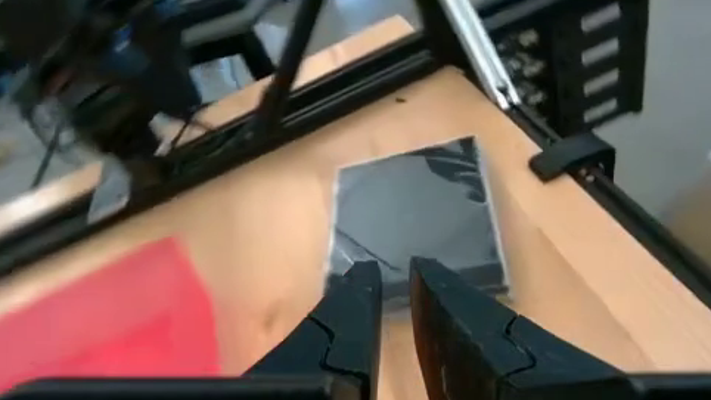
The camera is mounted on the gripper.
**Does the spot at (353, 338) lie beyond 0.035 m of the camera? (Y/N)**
Y

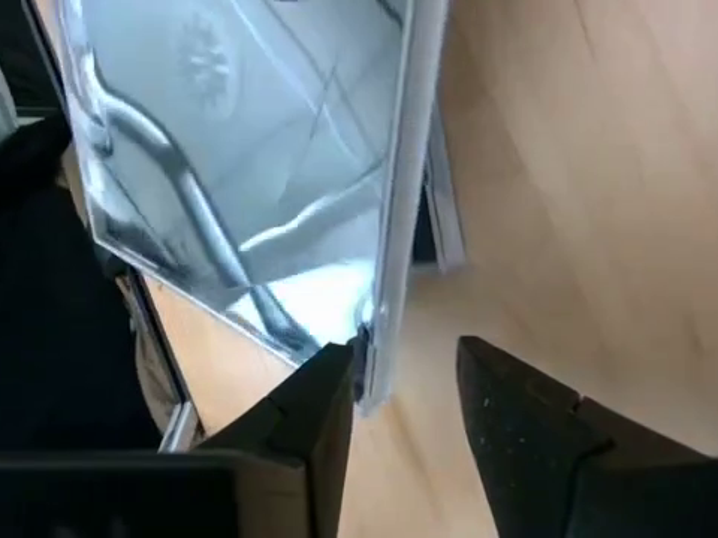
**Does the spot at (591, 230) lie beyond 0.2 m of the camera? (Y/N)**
N

